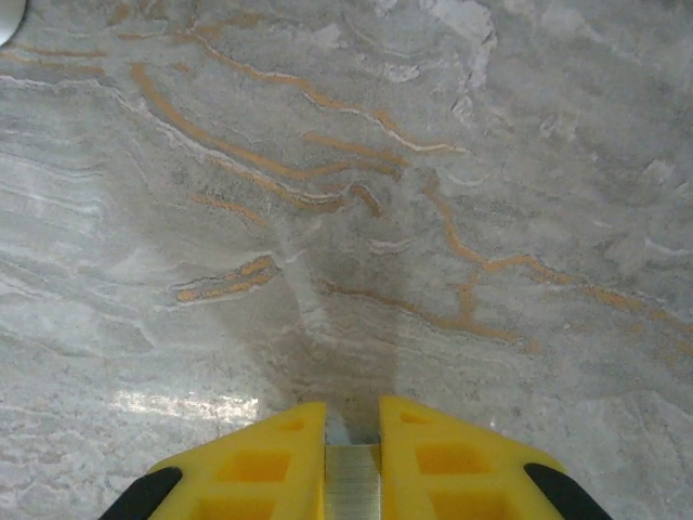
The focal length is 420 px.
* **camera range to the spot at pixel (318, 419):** 8.1cm.
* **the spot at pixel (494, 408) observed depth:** 9.4cm.
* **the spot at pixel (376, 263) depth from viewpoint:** 9.2cm.
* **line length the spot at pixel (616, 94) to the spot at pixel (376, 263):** 6.0cm.
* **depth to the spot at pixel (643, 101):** 8.5cm.
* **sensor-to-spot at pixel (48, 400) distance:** 9.9cm.
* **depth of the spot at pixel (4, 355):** 9.9cm.
